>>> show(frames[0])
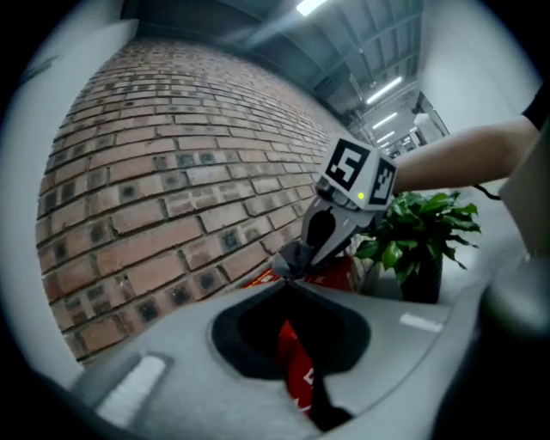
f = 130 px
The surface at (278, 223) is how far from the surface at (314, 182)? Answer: About 348 mm apart.
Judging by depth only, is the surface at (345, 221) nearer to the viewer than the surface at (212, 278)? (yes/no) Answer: Yes.
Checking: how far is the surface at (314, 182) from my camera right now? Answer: 630 mm, roughly.
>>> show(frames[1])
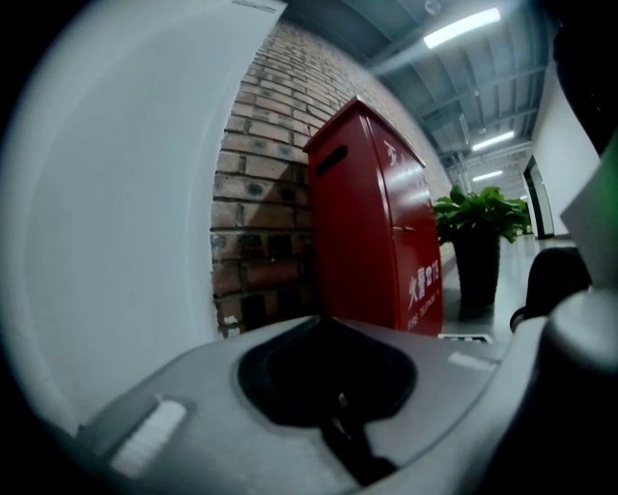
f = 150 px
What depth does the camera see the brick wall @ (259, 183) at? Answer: Somewhere near 294 mm.
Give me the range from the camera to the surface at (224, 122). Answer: I'd estimate 250 mm.
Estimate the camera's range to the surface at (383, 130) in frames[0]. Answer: That's 3411 mm.
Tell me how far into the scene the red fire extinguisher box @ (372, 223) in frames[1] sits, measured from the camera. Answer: Roughly 203 mm from the viewpoint.
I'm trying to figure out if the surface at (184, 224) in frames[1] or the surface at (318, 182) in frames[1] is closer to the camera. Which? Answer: It looks like the surface at (184, 224) in frames[1] is nearer.
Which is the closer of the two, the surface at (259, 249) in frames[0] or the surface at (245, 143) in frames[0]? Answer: That's the surface at (259, 249) in frames[0].
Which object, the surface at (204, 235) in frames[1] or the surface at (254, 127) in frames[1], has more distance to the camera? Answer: The surface at (254, 127) in frames[1], it's more distant.
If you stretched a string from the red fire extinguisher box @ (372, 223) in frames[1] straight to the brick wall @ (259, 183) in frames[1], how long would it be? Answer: approx 245 mm
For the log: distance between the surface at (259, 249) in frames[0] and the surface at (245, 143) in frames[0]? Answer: My estimate is 373 mm.
